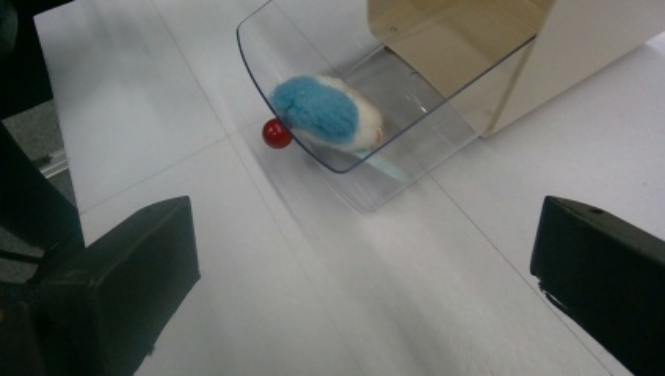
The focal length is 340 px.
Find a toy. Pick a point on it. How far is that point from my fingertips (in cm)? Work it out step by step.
Where the fingertips would meet: pixel (358, 207), depth ≈ 11.2 cm
Toy: pixel (327, 110), depth ≈ 17.0 cm
Forward = object depth - fingertip depth = 17.0 - 11.2 = 5.8 cm
Right of the fingertips ≈ -1.1 cm
Down from the fingertips ≈ -4.5 cm
Straight-line distance = √(forward² + right² + down²) = √(5.8² + (-1.1)² + (-4.5)²) = 7.4 cm
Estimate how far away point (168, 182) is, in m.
0.221
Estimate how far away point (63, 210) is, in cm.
37.2
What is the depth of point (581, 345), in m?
0.151
